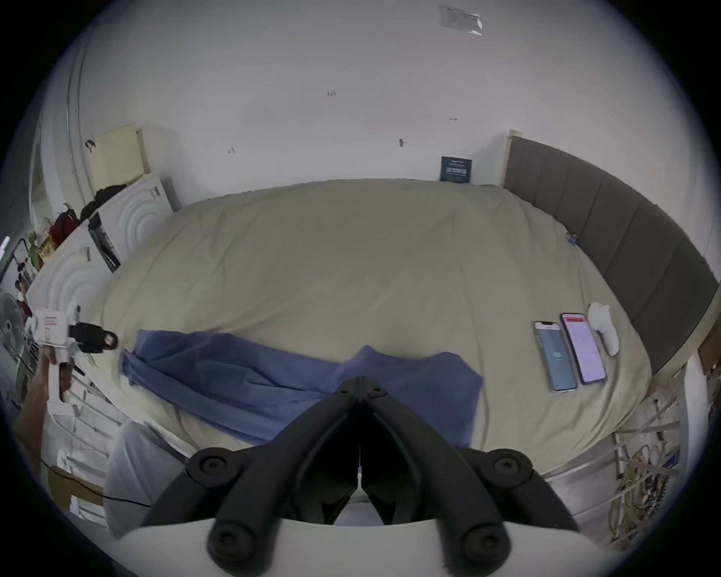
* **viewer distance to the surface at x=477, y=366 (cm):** 28
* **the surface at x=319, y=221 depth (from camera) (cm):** 62
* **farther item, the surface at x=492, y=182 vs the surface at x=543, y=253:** surface at x=492, y=182
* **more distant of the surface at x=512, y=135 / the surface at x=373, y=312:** surface at x=512, y=135
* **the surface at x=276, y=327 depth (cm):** 35
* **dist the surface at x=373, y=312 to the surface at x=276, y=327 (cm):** 17
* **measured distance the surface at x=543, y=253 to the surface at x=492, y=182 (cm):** 79
